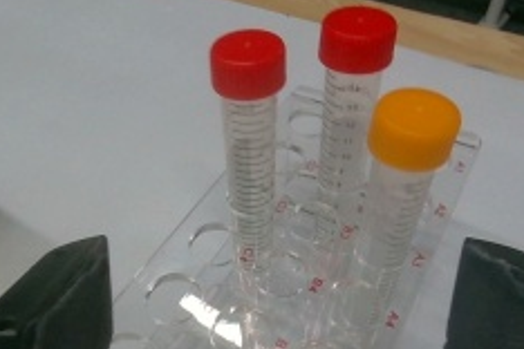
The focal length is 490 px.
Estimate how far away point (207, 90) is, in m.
0.337
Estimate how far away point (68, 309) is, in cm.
7.3
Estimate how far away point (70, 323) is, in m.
0.075
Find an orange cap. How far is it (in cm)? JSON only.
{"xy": [415, 121], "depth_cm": 11.5}
